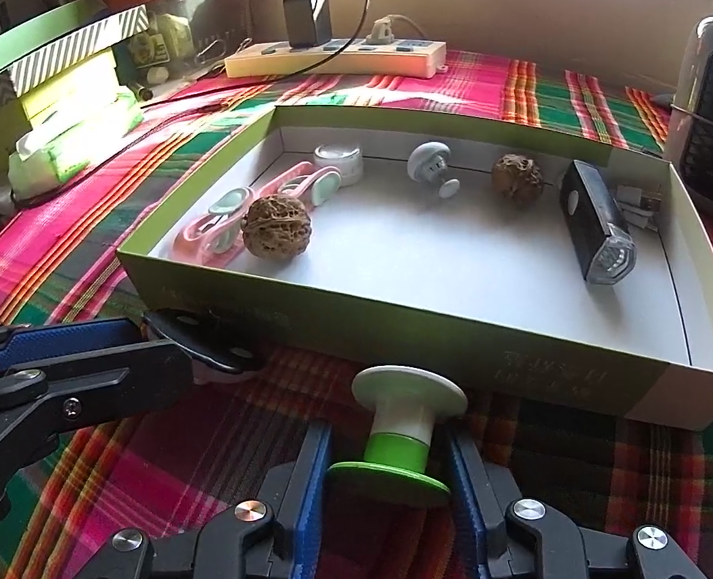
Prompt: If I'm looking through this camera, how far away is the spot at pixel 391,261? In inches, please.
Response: 7.2 inches

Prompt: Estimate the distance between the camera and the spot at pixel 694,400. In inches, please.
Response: 3.9 inches

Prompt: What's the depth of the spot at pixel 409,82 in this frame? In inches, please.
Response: 14.3 inches

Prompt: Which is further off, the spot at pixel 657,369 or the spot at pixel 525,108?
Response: The spot at pixel 525,108

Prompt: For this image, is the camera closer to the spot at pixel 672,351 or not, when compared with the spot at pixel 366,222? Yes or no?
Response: Yes

